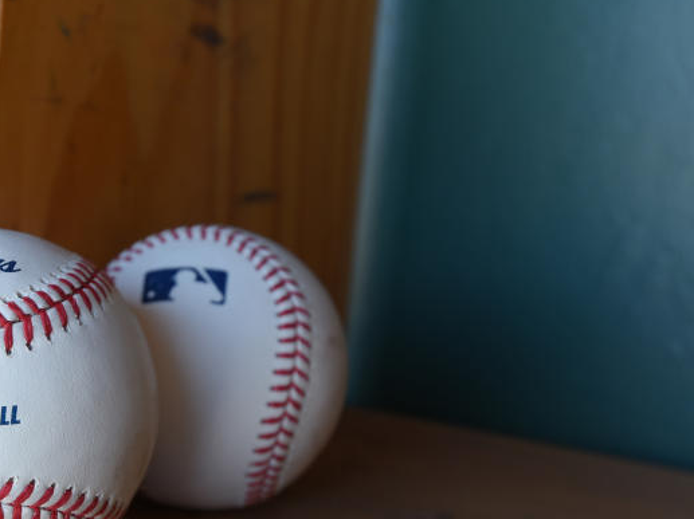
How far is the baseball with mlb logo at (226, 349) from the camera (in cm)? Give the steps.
Endpoints: (226, 226), (226, 509)
True size ≈ 6.2 cm
Size in the image = 509 − 226 = 283 px
Focal length ≈ 1870 px
Distance from the camera = focal length × true size ÷ size in the image = 1870 × 6.2 ÷ 283 = 41.0 cm
